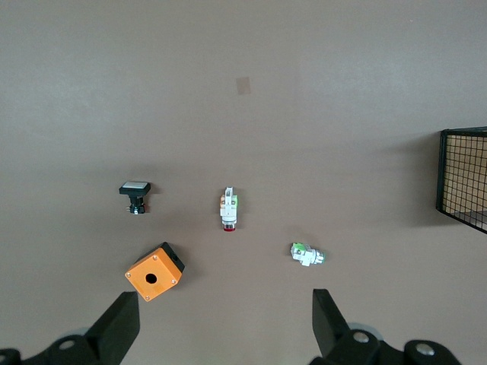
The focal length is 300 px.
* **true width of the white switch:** 38 millimeters
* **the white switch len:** 68 millimeters
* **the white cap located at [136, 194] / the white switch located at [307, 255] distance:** 343 millimeters
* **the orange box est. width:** 98 millimeters
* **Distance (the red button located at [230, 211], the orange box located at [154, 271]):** 180 millimeters
